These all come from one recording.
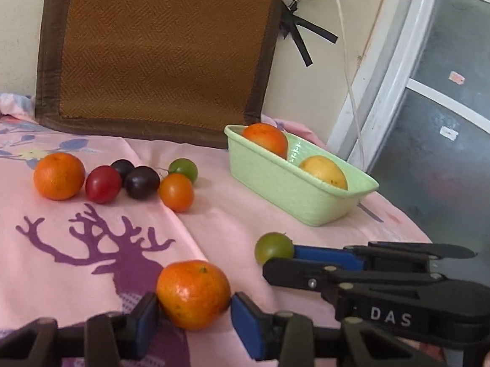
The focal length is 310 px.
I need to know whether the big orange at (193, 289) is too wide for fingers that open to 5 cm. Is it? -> no
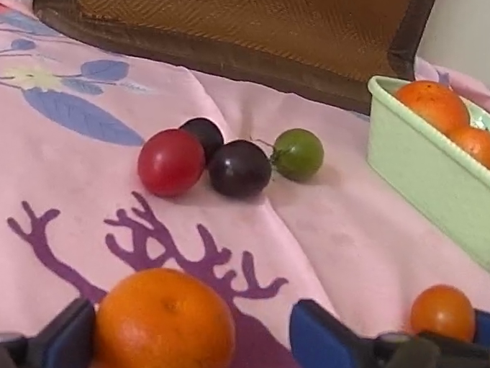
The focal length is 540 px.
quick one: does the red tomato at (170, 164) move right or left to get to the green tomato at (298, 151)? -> right
